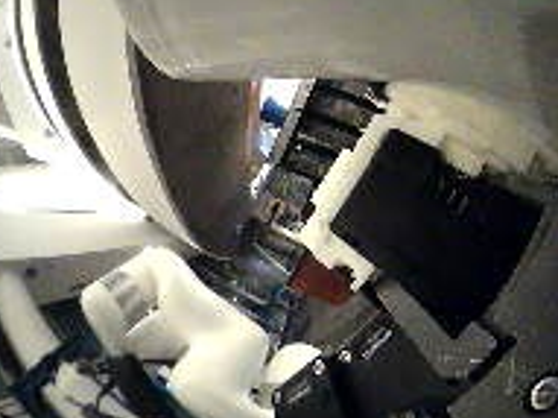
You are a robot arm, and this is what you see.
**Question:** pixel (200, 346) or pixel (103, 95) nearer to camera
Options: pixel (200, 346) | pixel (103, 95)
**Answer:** pixel (200, 346)

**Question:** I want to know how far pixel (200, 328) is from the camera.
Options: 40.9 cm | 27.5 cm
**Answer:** 27.5 cm

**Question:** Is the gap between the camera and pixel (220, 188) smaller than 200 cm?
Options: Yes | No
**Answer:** No

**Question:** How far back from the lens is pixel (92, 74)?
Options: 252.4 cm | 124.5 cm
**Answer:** 124.5 cm

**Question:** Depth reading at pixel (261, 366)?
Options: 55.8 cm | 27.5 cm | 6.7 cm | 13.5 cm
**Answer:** 27.5 cm

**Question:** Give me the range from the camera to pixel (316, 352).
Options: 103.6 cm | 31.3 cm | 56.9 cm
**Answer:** 31.3 cm

